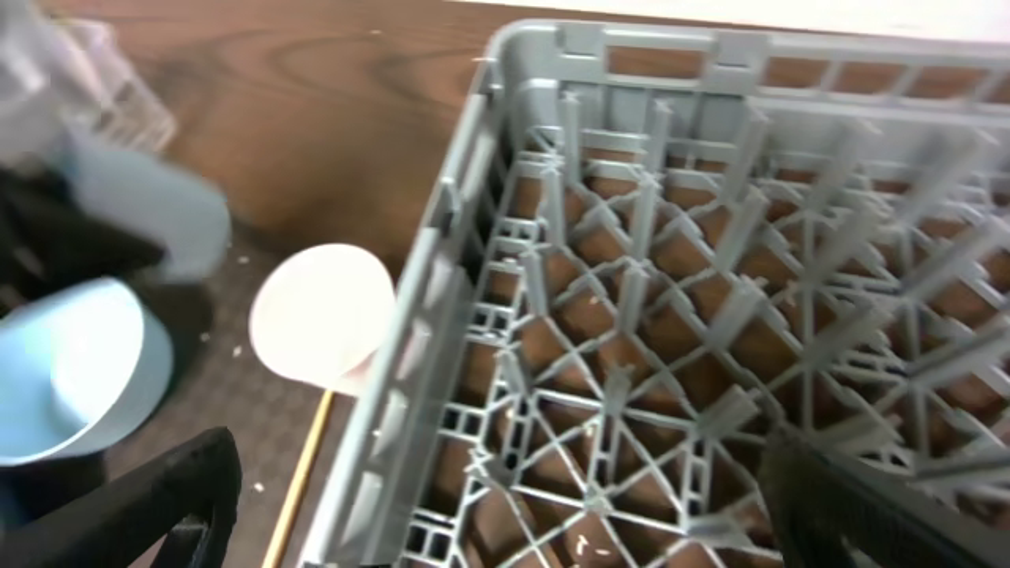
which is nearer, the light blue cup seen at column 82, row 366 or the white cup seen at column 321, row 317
The white cup sits closer.

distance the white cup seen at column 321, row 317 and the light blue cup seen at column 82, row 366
Around 23.4 cm, point to point.

